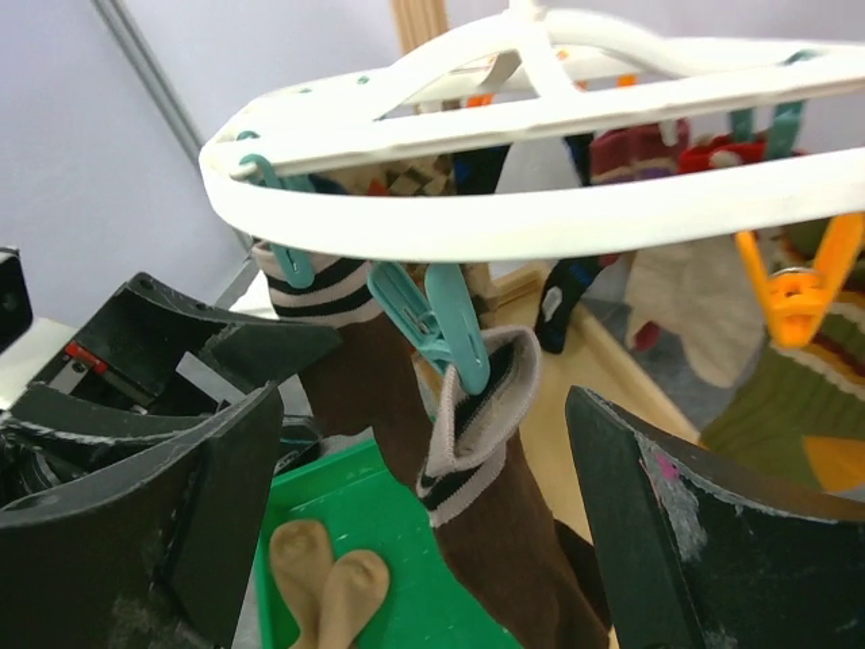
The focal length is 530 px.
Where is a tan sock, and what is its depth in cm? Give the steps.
Location: (358, 580)
Endpoints: (325, 593), (376, 610)
Size in the image = sqrt((376 - 325)^2 + (610 - 593)^2) = 54 px
Actual size: about 5.7 cm
Distance = focal length * actual size / size in the image = 530 * 5.7 / 54 = 55.9 cm
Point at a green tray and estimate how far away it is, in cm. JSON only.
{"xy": [368, 513], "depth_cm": 63.9}
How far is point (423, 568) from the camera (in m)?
0.58
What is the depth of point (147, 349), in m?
0.29
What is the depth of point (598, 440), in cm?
12.3
